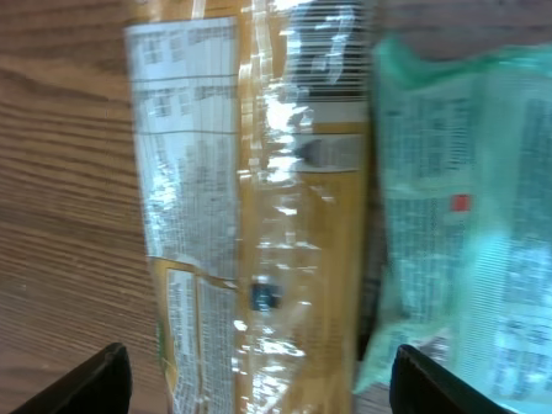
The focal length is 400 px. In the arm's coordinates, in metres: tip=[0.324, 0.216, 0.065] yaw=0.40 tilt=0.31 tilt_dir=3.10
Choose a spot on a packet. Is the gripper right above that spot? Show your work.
Packet: pixel (518, 127)
Spot straight below the gripper: (292, 294)
Offset right in the image ~ 0.063 m
Offset up in the image ~ 0.052 m
Image right, in the arm's axes = (cos(yaw), sin(yaw)) = (cos(0.40), sin(0.40)) = (0.921, 0.389)
Image up, in the arm's axes = (-sin(yaw), cos(yaw)) = (-0.389, 0.921)
Move = offset right * image right + offset up * image up = 0.063 * (0.921, 0.389) + 0.052 * (-0.389, 0.921) = (0.038, 0.072) m
Goal = tip + move = (0.324, 0.216) + (0.038, 0.072) = (0.362, 0.288) m
Length of the move = sqrt(0.038**2 + 0.072**2) = 0.081 m
Lined up (within 0.02 m)? 0.081 >= 0.02, so no
